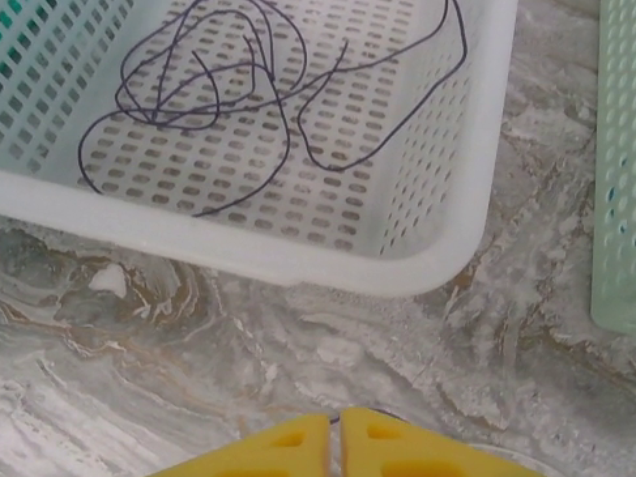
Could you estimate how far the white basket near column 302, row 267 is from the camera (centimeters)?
18.0

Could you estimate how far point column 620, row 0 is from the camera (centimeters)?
33.4

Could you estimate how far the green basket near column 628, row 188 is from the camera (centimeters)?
26.0

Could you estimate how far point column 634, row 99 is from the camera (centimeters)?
27.6

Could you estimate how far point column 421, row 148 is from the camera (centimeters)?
27.1

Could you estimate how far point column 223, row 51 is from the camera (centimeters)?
34.8

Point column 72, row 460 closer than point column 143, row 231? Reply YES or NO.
NO.

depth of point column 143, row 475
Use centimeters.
24.6

